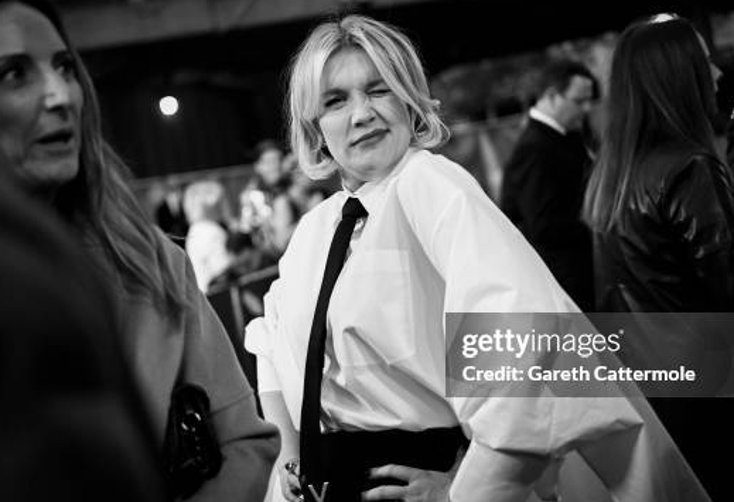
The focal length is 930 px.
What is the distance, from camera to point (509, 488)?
1.37 m

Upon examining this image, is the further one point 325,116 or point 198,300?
point 325,116

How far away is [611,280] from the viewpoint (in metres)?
2.32

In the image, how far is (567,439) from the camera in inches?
53.2

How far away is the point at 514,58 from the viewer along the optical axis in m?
13.0

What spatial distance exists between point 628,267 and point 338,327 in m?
0.97

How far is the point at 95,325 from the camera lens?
1.71 feet

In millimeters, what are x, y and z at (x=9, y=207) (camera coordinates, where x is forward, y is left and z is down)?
(516, 199, -24)

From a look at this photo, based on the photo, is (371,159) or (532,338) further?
(371,159)

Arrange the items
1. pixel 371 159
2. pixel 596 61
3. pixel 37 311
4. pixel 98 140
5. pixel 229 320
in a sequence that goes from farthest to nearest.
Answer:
1. pixel 596 61
2. pixel 229 320
3. pixel 371 159
4. pixel 98 140
5. pixel 37 311

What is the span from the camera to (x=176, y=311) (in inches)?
49.7

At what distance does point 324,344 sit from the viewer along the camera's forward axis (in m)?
1.55

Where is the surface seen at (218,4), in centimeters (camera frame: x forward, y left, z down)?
(1284, 205, -340)

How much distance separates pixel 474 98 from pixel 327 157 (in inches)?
452

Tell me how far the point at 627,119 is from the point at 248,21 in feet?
36.8

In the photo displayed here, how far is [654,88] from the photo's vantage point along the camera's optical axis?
222cm

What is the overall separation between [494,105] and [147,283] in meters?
12.0

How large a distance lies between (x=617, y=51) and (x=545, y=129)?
197 cm

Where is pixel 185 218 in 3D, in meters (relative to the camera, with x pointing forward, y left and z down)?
(9.50, 1.85, -0.33)

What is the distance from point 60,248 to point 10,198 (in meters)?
0.04

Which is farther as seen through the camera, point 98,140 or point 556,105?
point 556,105

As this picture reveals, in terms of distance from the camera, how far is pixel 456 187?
57.9 inches

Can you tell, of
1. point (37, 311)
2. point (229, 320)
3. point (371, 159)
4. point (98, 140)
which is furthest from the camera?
point (229, 320)
